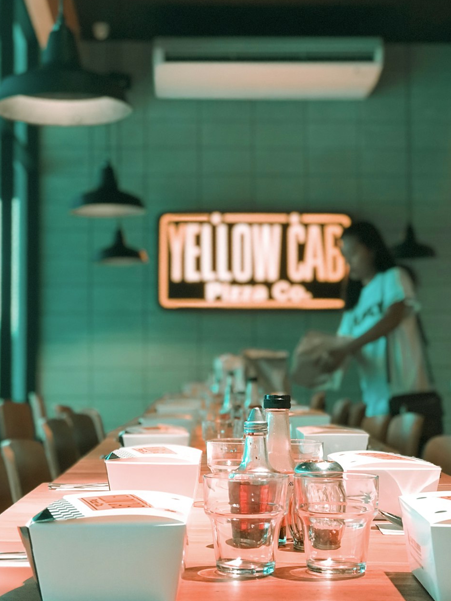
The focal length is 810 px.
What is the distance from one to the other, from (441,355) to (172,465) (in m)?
6.49

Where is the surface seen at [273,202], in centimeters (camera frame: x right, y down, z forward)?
(45, -91, 752)

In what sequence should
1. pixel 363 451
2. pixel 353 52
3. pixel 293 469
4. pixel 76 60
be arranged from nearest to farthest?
1. pixel 293 469
2. pixel 363 451
3. pixel 76 60
4. pixel 353 52

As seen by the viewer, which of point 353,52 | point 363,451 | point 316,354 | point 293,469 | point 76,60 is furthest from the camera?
point 353,52

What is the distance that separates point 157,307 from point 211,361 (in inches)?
27.8

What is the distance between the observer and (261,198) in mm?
7538

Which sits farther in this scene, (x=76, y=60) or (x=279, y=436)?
(x=76, y=60)

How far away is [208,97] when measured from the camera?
754 centimetres

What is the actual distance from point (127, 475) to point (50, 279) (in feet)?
20.8

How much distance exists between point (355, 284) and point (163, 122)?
270 centimetres

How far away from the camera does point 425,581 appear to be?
96cm

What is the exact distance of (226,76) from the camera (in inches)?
284

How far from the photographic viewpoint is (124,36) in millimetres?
7534

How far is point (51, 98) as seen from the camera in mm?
2720

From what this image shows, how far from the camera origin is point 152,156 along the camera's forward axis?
24.9ft

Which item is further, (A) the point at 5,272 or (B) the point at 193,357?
(B) the point at 193,357

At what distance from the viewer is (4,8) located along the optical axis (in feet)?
19.6

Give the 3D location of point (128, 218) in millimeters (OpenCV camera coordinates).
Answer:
(-892, -758, 7438)

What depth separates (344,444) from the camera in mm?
1829

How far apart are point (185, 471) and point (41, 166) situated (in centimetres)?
661

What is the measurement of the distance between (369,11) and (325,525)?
648cm

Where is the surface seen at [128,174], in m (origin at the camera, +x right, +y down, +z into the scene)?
(-0.91, -1.17, 7.55)

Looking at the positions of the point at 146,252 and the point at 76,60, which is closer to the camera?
the point at 76,60
